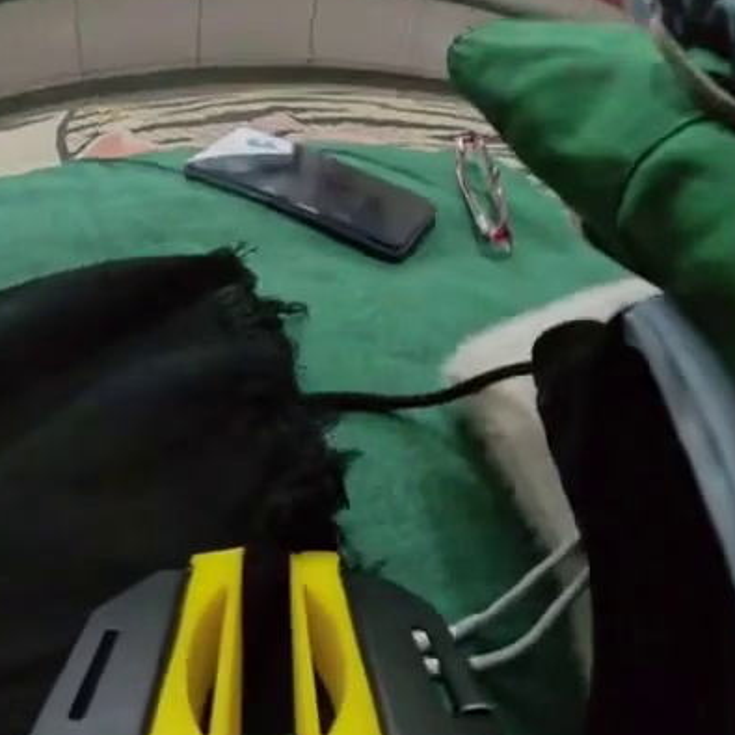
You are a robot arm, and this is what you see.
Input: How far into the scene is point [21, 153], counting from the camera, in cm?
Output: 50 centimetres.
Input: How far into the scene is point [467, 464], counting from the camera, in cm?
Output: 27 centimetres.
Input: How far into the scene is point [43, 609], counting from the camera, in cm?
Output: 15 centimetres.
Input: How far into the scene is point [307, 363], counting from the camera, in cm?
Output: 30 centimetres.
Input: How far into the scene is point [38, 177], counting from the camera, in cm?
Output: 42 centimetres.
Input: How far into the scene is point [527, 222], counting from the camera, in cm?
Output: 49 centimetres.
